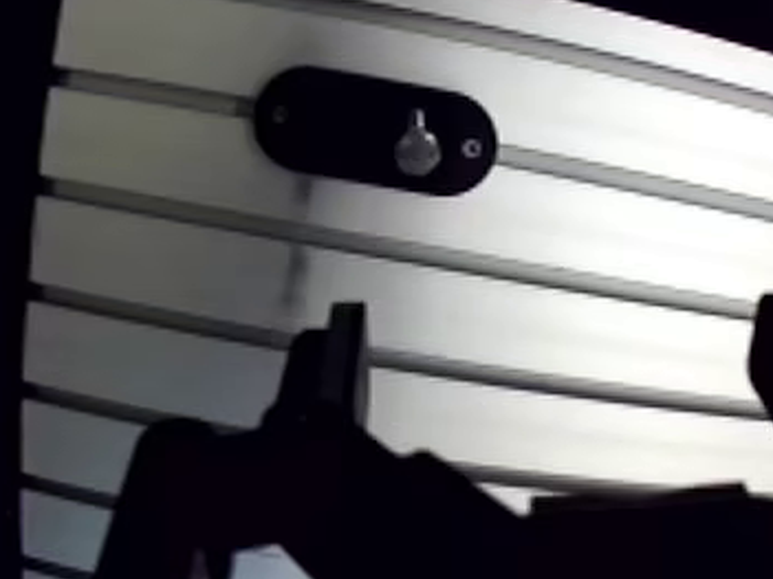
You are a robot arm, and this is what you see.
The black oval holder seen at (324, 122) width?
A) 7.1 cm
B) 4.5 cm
B) 4.5 cm
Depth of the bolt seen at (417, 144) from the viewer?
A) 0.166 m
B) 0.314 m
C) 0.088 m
B) 0.314 m
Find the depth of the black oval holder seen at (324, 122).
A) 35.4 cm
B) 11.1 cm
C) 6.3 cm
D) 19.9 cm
A) 35.4 cm
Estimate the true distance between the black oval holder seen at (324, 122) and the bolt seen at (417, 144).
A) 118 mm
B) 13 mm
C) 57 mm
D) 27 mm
C) 57 mm
